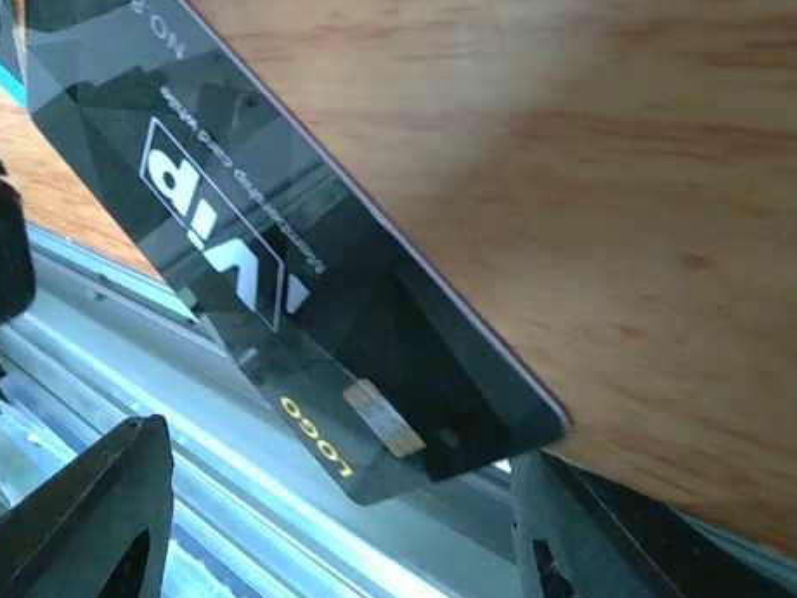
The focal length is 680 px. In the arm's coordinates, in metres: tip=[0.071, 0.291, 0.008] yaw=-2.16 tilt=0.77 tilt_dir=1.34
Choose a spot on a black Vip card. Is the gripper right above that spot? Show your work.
Black Vip card: pixel (387, 375)
Going straight down, the gripper lands at: (353, 444)
Gap right in the picture ≈ 0.006 m
Gap up in the picture ≈ 0.021 m
Picture right, in the arm's axes = (cos(yaw), sin(yaw)) = (cos(-2.16), sin(-2.16)) = (-0.556, -0.831)
Picture up, in the arm's axes = (-sin(yaw), cos(yaw)) = (0.831, -0.556)
Move = gap right * picture right + gap up * picture up = 0.006 * (-0.556, -0.831) + 0.021 * (0.831, -0.556) = (0.014, -0.017) m
New position = tip + move = (0.071, 0.291) + (0.014, -0.017) = (0.085, 0.274) m
Distance to move = sqrt(0.014^2 + (-0.017)^2) = 0.022 m
Lined up (within 0.02 m)? 0.022 >= 0.02, so no
